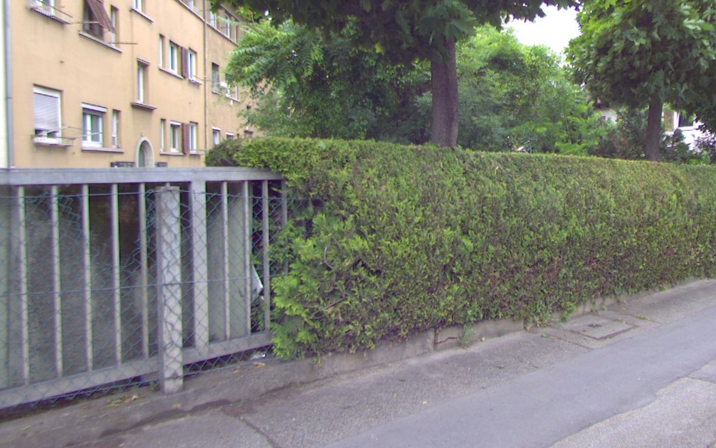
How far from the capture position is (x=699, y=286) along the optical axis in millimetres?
7206

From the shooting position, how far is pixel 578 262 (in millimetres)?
5538

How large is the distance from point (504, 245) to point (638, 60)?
139 inches

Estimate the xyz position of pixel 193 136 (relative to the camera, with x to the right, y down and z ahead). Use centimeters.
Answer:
(-707, -367, 2506)

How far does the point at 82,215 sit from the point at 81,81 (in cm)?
1411

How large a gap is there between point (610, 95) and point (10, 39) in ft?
39.6

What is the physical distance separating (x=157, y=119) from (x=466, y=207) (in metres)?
18.3

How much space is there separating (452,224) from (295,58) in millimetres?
8580

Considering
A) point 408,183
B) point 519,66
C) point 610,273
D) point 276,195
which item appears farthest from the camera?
point 519,66

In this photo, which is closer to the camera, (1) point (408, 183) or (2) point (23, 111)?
(1) point (408, 183)

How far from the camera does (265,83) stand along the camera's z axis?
12.3 meters

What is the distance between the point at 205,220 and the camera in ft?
11.6

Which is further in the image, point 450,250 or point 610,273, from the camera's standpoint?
point 610,273

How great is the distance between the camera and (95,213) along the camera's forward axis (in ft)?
10.5

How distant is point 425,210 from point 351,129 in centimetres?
908

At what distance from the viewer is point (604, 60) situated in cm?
689

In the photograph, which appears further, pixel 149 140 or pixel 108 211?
pixel 149 140

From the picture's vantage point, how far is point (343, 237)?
3.77m

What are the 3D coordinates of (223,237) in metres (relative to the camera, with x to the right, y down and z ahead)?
(-0.82, 0.08, 3.60)

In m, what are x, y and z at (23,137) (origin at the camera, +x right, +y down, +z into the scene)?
(-7.32, -1.85, 13.06)

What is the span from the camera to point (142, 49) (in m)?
19.1

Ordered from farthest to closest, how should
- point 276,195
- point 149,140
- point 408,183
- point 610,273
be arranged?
1. point 149,140
2. point 610,273
3. point 408,183
4. point 276,195

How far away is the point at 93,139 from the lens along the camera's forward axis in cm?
1674
